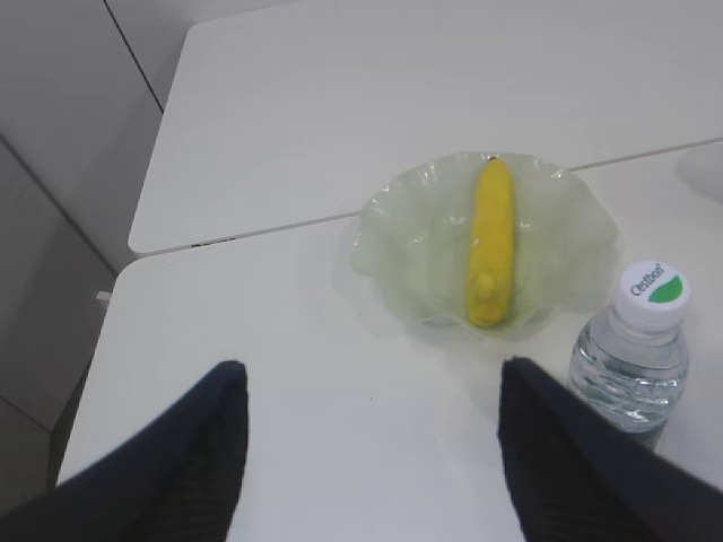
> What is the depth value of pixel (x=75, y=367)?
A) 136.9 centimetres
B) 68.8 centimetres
A) 136.9 centimetres
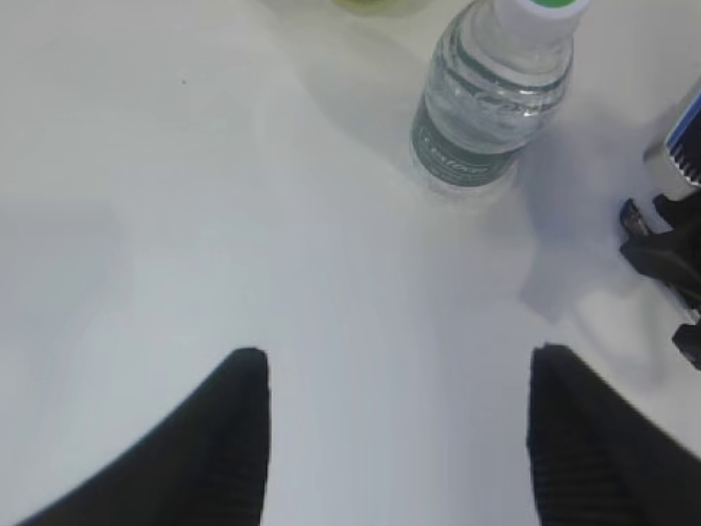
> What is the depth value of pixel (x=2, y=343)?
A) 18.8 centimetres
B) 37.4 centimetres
B) 37.4 centimetres
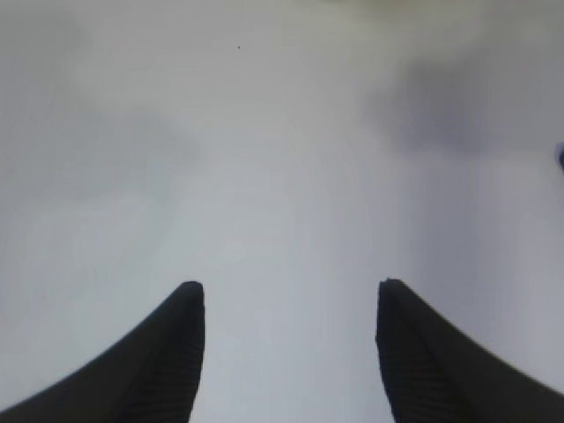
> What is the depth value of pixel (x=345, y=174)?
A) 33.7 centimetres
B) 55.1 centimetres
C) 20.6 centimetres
A) 33.7 centimetres
